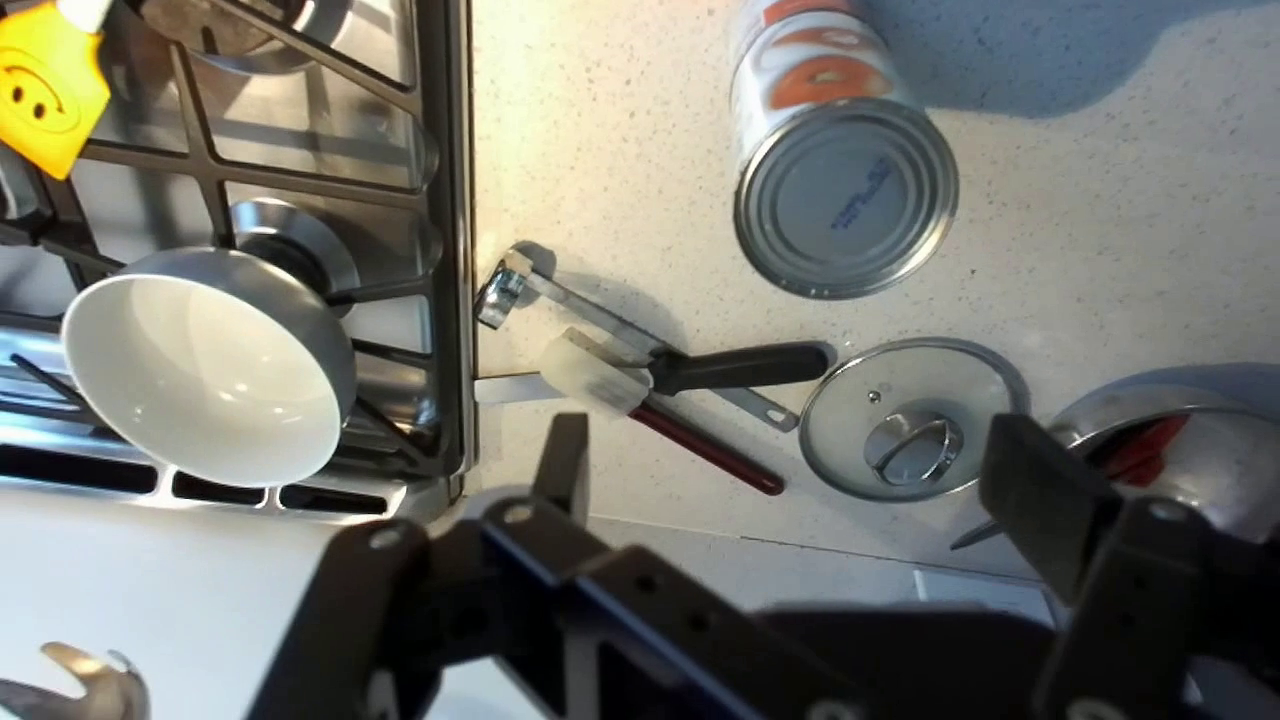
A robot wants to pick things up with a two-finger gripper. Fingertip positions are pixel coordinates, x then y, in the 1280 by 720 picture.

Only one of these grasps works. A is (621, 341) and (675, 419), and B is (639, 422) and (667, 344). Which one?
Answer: B

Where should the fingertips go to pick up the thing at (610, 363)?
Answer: [[646, 435], [686, 396]]

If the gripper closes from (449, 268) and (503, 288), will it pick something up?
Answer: No

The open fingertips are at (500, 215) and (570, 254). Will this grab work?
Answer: No

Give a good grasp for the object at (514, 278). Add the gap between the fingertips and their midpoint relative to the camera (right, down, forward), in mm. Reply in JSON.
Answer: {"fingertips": [[478, 264], [534, 293]], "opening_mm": 43, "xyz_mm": [-96, -58, 514]}

